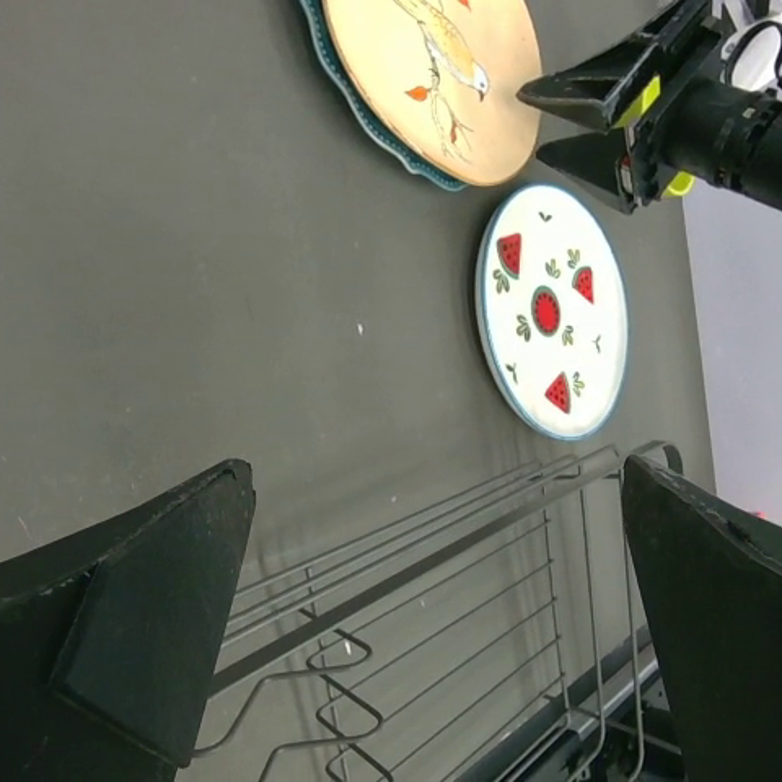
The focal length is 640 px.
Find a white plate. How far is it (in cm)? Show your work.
Location: (554, 342)
Edge pixels: (552, 186), (552, 437)
Span in pixels = 437 - 186 = 251 px
Real span ~ 20.4 cm
Distance = focal length * real span / span in pixels = 640 * 20.4 / 251 = 52.0 cm
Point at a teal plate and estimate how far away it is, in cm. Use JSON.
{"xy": [373, 126], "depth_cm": 37.2}
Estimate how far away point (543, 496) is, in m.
0.508
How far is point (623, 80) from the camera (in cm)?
38.0
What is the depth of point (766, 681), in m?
0.082
